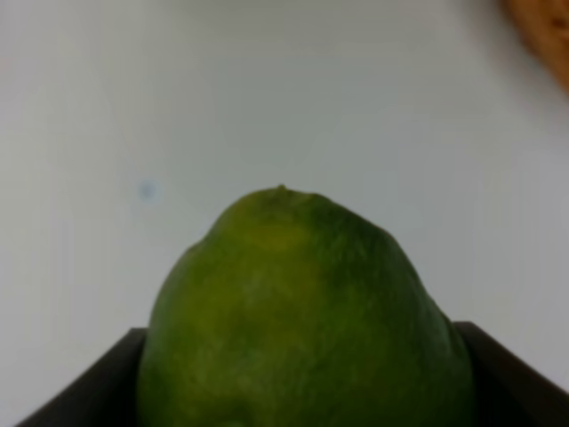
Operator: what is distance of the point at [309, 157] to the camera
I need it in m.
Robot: 0.266 m
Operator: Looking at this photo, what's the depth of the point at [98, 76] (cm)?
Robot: 23.9 cm
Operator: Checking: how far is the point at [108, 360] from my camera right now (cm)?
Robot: 10.1 cm
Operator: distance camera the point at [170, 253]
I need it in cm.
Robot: 26.4 cm
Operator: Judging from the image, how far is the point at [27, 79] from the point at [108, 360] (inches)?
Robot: 7.0 in
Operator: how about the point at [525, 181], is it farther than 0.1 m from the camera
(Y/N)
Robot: Y
